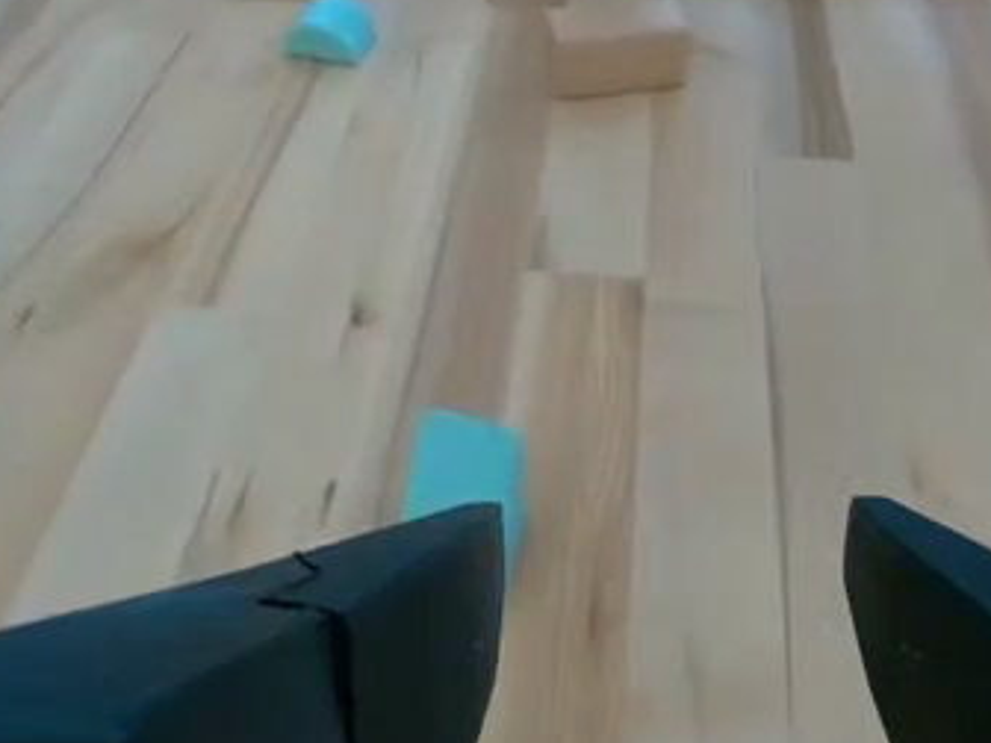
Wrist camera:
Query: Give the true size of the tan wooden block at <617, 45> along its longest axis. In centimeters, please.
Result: 6.1 cm
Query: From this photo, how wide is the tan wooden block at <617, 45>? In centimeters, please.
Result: 3.8 cm
